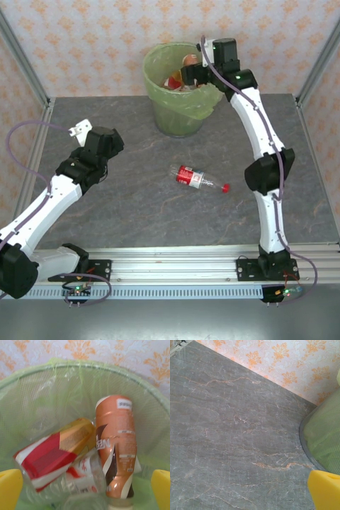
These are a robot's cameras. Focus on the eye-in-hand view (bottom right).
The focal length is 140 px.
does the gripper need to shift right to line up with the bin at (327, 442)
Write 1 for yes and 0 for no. 1
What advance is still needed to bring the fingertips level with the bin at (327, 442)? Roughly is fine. 0.21 metres
